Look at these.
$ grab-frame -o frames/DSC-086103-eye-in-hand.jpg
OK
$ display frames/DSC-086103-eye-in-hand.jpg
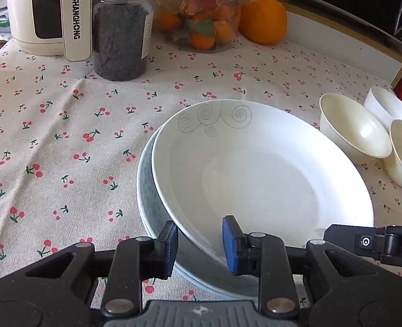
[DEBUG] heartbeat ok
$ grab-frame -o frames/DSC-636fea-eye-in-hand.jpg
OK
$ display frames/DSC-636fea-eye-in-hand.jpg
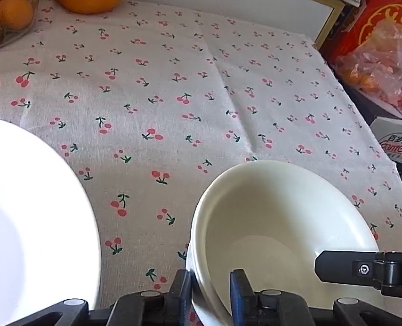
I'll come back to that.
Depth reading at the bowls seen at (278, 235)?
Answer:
19.7 cm
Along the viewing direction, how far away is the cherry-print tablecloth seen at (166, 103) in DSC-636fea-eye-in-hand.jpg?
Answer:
32.4 cm
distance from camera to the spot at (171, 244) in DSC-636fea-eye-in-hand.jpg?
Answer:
22.4 cm
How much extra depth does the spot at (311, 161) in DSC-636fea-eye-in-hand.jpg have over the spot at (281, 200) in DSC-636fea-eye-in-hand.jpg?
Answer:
13.6 cm
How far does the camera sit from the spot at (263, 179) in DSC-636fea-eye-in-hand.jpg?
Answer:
18.8 cm
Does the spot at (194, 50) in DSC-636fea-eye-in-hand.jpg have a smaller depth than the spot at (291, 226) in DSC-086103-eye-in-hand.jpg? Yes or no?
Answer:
no
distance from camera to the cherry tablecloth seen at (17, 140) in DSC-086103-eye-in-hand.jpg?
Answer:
23.2 cm
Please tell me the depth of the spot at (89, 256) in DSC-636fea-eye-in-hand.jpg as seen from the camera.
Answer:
15.3 cm
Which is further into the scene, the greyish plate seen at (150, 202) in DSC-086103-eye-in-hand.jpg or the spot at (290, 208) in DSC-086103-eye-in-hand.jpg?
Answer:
the spot at (290, 208) in DSC-086103-eye-in-hand.jpg
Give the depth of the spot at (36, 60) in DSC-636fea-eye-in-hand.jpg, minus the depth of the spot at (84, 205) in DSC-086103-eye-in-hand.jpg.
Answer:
10.0 cm
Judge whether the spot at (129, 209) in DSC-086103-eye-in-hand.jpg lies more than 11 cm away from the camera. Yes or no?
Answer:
yes
